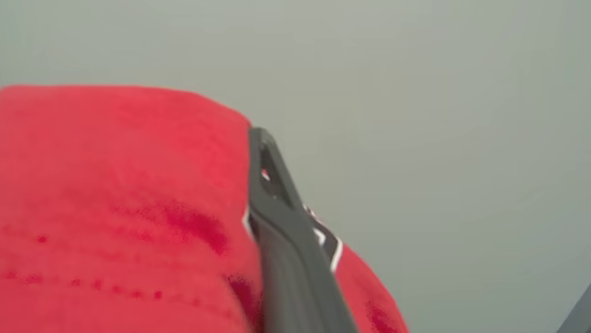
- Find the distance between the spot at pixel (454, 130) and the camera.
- ~21.9 in.
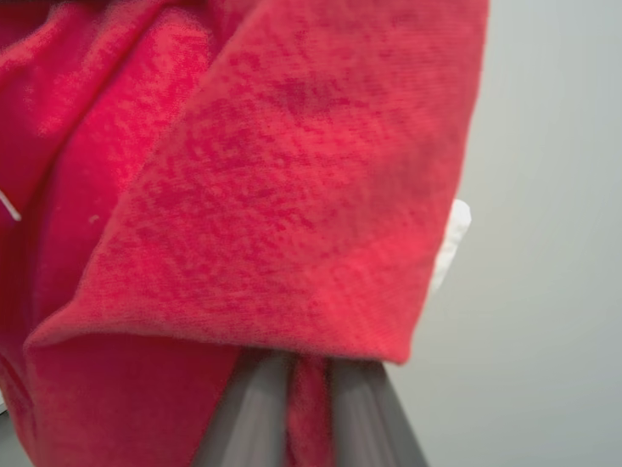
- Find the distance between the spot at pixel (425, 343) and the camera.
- ~23.5 in.
